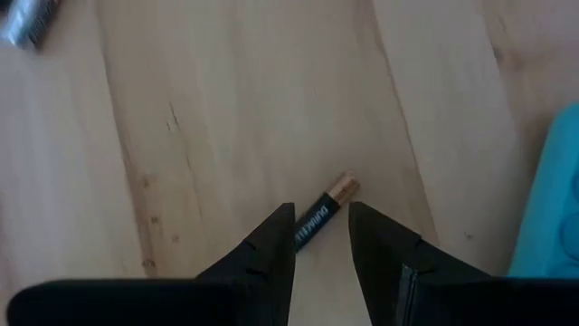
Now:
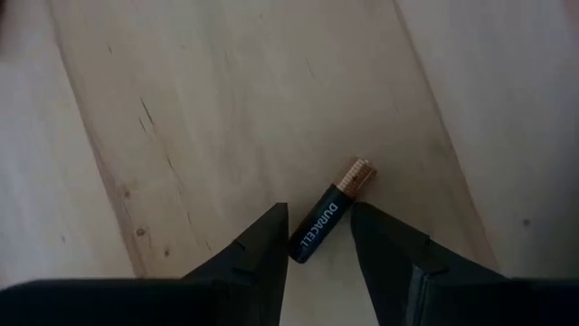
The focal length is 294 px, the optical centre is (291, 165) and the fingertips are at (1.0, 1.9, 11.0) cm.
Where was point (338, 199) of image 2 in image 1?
[329, 204]
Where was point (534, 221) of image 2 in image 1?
[474, 236]
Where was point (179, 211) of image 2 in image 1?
[192, 205]
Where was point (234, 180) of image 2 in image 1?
[242, 182]
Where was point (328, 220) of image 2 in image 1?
[319, 220]
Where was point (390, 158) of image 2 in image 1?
[371, 176]
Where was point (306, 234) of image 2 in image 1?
[300, 229]
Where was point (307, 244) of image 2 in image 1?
[300, 238]
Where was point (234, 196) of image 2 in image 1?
[241, 195]
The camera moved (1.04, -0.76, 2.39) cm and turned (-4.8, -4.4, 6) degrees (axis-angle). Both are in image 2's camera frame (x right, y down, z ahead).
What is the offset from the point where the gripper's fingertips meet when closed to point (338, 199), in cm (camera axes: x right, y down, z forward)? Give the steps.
In image 1: (329, 204)
Lens distortion: small
Corrected for the turn = (329, 204) rotated by (4.8, 4.4, -6) degrees = (354, 174)
Disparity in y = 174 - 199 = -25 px
Pixels from centre = 174 - 165 = 9 px
Depth = (focal length * move down - pixels from centre * move ahead) / disparity = (294 * (-0.76) - 9 * 2.39) / (-25) = (-223.44 - 21.51) / (-25) = -244.95 / (-25) = 9.8 cm
Right of the camera = (x - centre x) * depth / focal length = (338 - 291) * 9.8 / 294 = 1.6 cm
Down from the camera = (y - centre y) * depth / focal length = (199 - 165) * 9.8 / 294 = 1.1 cm
From the fingertips = (right, down, depth) - fingertips = (1.6, 1.1, 9.8) - (1.0, 1.9, 11.0) = (0.6, -0.8, -1.2) cm
Between the fingers? maybe
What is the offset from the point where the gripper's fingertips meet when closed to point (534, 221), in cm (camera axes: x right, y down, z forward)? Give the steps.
In image 1: (474, 236)
Lens distortion: small
Corrected for the turn = (474, 236) rotated by (4.8, 4.4, -6) degrees = (510, 192)
Disparity in y = 192 - 221 = -29 px
Pixels from centre = 192 - 165 = 27 px
Depth = (focal length * move down - pixels from centre * move ahead) / disparity = (294 * (-0.76) - 27 * 2.39) / (-29) = (-223.44 - 64.53) / (-29) = -287.97 / (-29) = 9.9 cm
Right of the camera = (x - centre x) * depth / focal length = (534 - 291) * 9.9 / 294 = 8.2 cm
Down from the camera = (y - centre y) * depth / focal length = (221 - 165) * 9.9 / 294 = 1.9 cm
From the fingertips = (right, down, depth) - fingertips = (8.2, 1.9, 9.9) - (1.0, 1.9, 11.0) = (7.2, 0.0, -1.1) cm
Between the fingers? no
